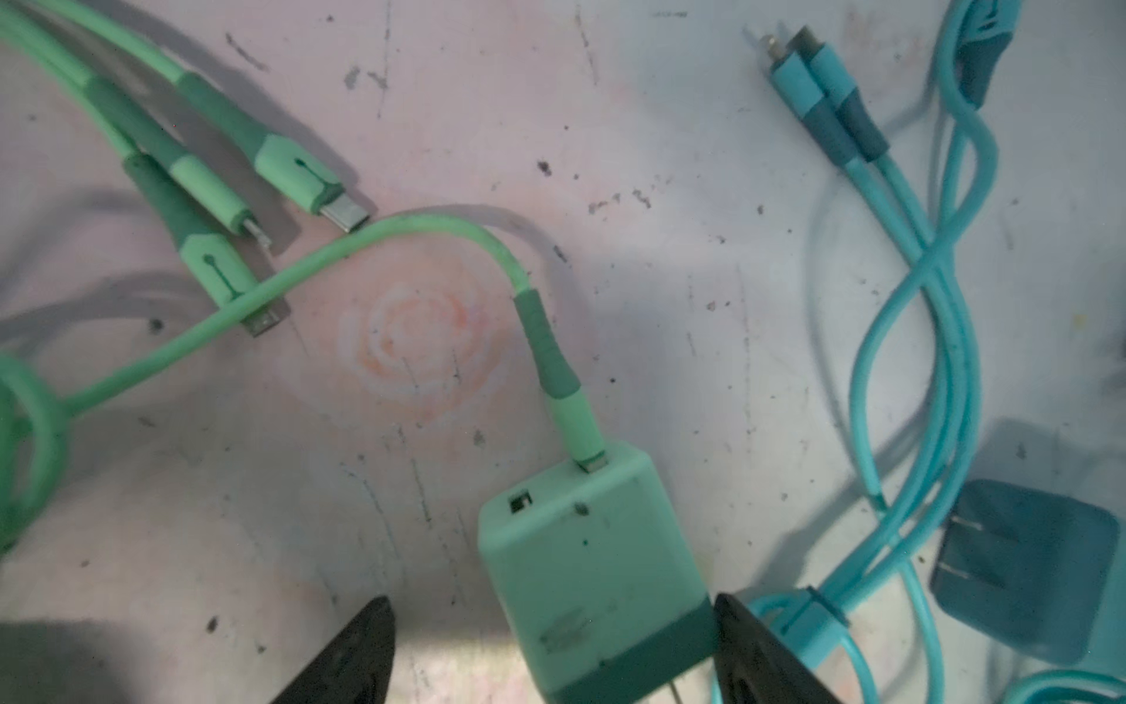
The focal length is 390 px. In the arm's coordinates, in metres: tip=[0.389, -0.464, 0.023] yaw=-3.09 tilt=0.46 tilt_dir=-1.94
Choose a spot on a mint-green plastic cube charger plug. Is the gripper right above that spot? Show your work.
Mint-green plastic cube charger plug: pixel (585, 549)
Spot straight below the gripper: (544, 614)
Gap right in the picture ≈ 0.005 m
Gap up in the picture ≈ 0.022 m
Picture right, in the arm's axes = (cos(yaw), sin(yaw)) = (cos(-3.09), sin(-3.09)) = (-0.999, -0.052)
Picture up, in the arm's axes = (-sin(yaw), cos(yaw)) = (0.052, -0.999)
Move = gap right * picture right + gap up * picture up = 0.005 * (-0.999, -0.052) + 0.022 * (0.052, -0.999) = (-0.004, -0.022) m
New position = tip + move = (0.389, -0.464) + (-0.004, -0.022) = (0.385, -0.486) m
Distance to move = sqrt((-0.004)^2 + (-0.022)^2) = 0.022 m
Lined up (within 0.02 m)? 0.022 >= 0.02, so no
